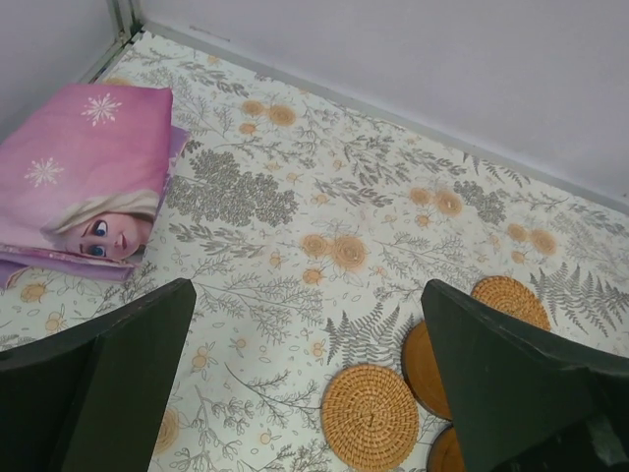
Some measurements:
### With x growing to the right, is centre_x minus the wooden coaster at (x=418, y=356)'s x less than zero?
yes

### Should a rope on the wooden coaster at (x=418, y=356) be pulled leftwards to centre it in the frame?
yes

